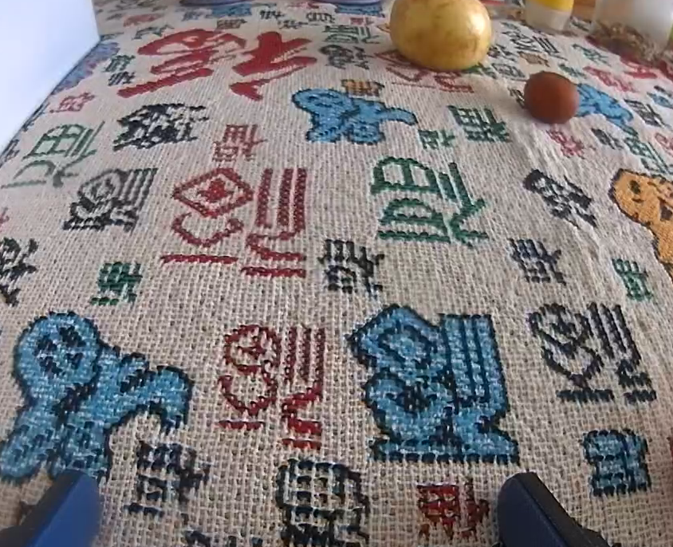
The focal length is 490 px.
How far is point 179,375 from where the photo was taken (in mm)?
127

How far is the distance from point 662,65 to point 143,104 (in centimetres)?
49.3

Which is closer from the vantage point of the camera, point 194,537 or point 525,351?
point 194,537

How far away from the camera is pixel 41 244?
0.532 feet

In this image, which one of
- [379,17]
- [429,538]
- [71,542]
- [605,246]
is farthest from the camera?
[379,17]

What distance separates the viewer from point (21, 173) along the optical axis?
0.644 feet

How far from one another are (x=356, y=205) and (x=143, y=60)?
0.204m

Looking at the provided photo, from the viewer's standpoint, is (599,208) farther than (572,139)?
No

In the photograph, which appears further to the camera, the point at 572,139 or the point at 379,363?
the point at 572,139

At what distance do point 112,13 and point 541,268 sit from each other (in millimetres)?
435

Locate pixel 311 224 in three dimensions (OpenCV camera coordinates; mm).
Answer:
(-9, -17, 173)

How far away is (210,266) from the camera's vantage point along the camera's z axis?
0.156 m

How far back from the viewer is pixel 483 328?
14.5 cm

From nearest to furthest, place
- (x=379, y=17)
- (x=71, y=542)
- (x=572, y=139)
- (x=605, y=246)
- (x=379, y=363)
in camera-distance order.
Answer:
(x=71, y=542) < (x=379, y=363) < (x=605, y=246) < (x=572, y=139) < (x=379, y=17)

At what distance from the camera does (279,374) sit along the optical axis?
0.130 m

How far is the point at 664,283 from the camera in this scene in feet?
0.550

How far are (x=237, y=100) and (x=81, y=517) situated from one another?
8.22 inches

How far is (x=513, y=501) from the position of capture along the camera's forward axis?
97 millimetres

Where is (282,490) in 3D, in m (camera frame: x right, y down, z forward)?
(-0.012, 0.051, 0.107)

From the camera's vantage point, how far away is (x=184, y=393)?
0.124 metres

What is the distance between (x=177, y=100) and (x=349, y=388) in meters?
0.189

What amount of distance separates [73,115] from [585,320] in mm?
263

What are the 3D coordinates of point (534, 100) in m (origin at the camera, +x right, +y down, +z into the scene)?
(0.108, -0.096, 0.243)
